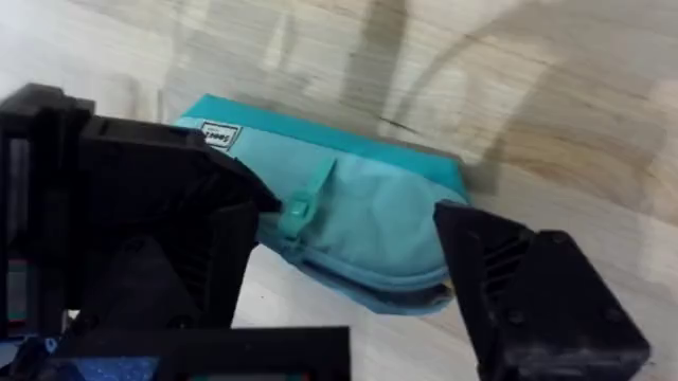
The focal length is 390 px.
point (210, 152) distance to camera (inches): 7.4
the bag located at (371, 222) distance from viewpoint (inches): 8.6
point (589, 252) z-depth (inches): 9.4
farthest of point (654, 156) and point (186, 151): point (654, 156)
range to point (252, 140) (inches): 10.0
